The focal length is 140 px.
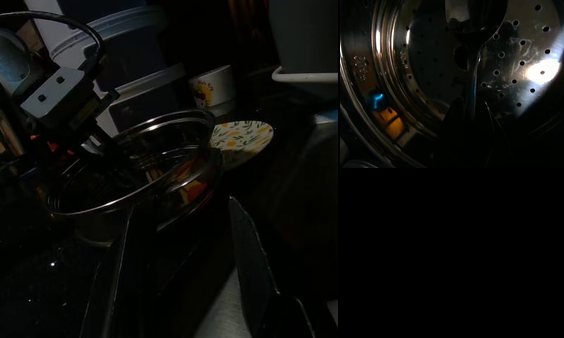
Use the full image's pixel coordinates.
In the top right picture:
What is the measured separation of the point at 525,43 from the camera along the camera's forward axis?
0.456 feet

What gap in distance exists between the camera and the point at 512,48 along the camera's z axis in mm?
140

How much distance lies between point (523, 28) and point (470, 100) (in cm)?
10.7

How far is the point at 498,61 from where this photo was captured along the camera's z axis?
0.145m

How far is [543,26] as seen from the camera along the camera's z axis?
0.446 ft

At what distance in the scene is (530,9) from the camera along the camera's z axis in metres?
0.124

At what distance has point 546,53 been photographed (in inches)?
5.07

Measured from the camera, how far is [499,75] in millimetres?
146

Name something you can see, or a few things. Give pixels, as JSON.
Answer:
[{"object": "metal spoon", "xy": [472, 42]}]

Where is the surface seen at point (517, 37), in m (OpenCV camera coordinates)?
(0.065, -0.046, 0.140)

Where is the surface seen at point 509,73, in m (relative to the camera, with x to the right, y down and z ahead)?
(0.056, -0.010, 0.140)

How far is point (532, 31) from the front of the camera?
135 mm
